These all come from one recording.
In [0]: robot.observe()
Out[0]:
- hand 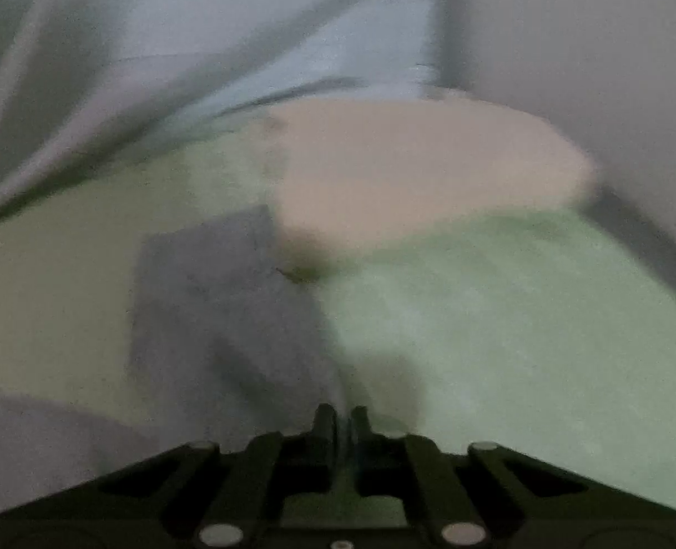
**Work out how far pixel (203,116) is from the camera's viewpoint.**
Approximately 42.2 cm

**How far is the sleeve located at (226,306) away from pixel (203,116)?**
Approximately 31.0 cm

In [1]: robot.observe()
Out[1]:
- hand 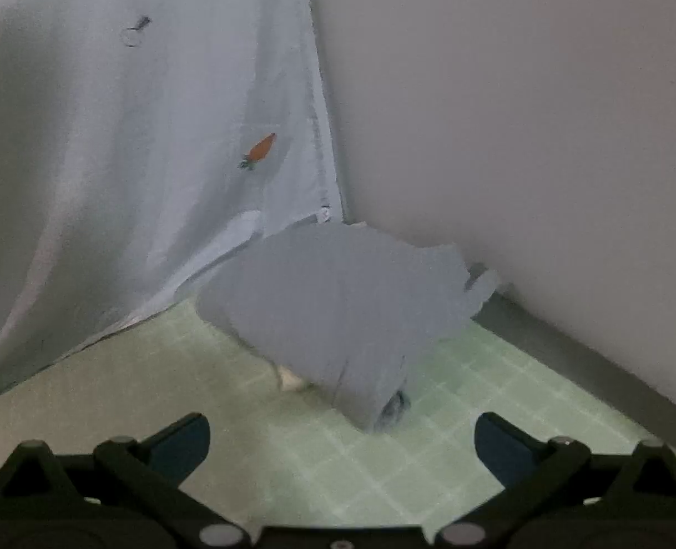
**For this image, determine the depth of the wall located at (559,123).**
Approximately 31.6 cm

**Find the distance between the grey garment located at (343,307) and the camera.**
Approximately 42.9 cm

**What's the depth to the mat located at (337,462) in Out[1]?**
Approximately 32.5 cm

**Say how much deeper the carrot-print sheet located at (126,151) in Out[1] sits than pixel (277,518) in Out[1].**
Approximately 20.3 cm

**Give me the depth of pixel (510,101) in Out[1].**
Approximately 35.1 cm

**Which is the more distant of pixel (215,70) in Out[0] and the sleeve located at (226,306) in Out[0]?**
Pixel (215,70) in Out[0]

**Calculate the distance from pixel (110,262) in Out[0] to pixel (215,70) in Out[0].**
Approximately 25.6 cm

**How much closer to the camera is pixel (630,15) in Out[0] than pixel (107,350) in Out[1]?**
28.3 cm

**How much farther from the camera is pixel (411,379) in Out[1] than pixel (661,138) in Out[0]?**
14.7 cm

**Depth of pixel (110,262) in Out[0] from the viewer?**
Approximately 26.6 cm

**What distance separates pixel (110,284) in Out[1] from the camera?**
Approximately 53.1 cm

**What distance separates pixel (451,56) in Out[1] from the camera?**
Approximately 38.2 cm

